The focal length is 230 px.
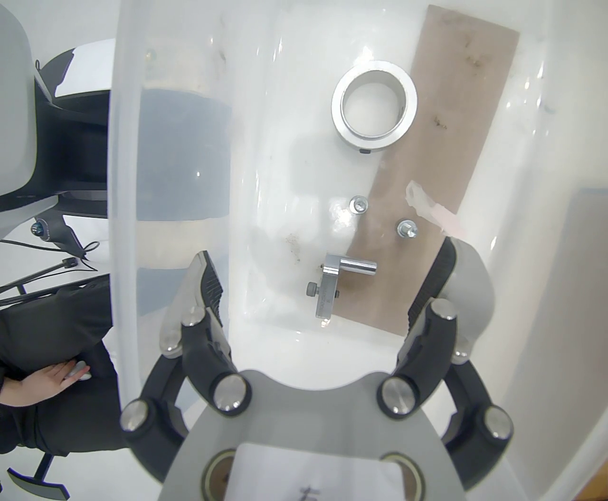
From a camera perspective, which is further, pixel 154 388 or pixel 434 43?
pixel 434 43

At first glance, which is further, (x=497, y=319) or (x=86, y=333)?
(x=86, y=333)

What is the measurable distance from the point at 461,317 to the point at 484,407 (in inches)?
1.12

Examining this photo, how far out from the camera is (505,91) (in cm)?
13.4

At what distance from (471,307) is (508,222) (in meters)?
0.107

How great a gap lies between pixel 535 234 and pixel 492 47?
124mm

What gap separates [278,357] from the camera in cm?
19.1

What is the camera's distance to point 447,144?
0.472 ft

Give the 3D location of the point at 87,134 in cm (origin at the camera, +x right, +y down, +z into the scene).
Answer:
(-51.8, -23.8, 47.8)

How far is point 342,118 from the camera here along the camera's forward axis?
138 millimetres

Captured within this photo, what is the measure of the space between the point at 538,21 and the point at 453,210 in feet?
0.422

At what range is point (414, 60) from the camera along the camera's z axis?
0.137 m

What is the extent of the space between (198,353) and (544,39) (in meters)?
0.249

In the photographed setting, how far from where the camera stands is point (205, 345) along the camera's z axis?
0.073m

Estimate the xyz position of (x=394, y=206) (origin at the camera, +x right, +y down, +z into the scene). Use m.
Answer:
(0.057, -0.021, 0.155)

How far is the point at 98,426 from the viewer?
496 mm

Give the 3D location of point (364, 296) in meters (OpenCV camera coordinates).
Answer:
(0.041, 0.044, 0.170)

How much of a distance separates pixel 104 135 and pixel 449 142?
2.299 ft

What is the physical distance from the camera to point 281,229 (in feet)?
0.548

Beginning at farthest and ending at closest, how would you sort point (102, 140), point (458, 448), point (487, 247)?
1. point (102, 140)
2. point (487, 247)
3. point (458, 448)

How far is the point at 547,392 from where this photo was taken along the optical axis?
0.500ft

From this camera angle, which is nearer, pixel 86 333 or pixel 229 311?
pixel 229 311

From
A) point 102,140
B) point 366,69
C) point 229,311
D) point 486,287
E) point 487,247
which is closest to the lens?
point 486,287
